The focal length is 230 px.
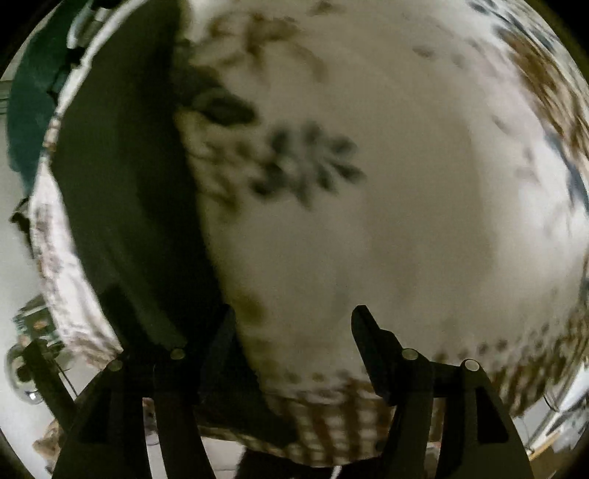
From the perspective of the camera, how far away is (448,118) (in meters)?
0.09

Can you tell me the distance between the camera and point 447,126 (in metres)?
0.09

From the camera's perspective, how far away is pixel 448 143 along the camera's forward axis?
0.09 m
